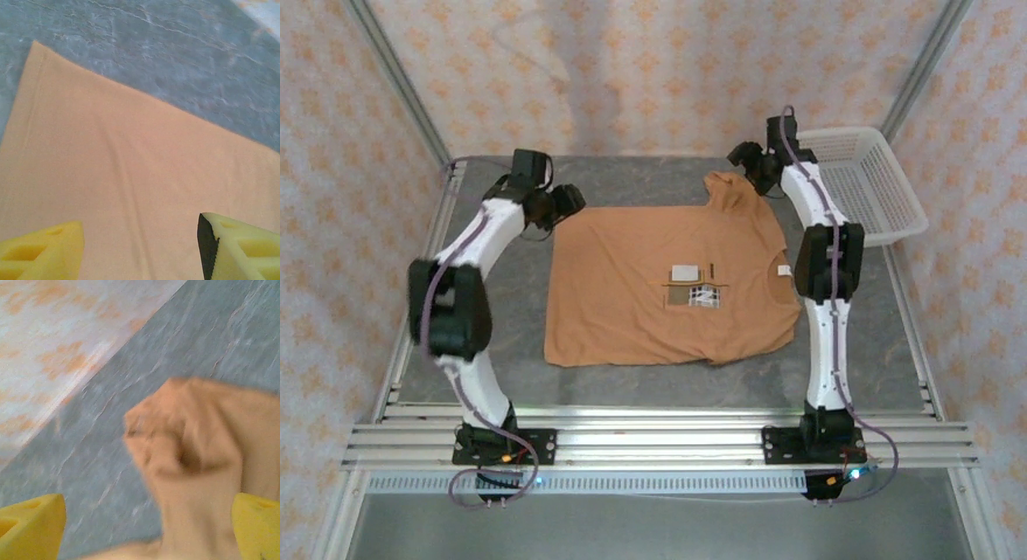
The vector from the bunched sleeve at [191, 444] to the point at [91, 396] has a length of 13.6 centimeters.
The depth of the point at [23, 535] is 6.6 centimeters.
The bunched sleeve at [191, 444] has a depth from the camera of 17.7 centimeters.
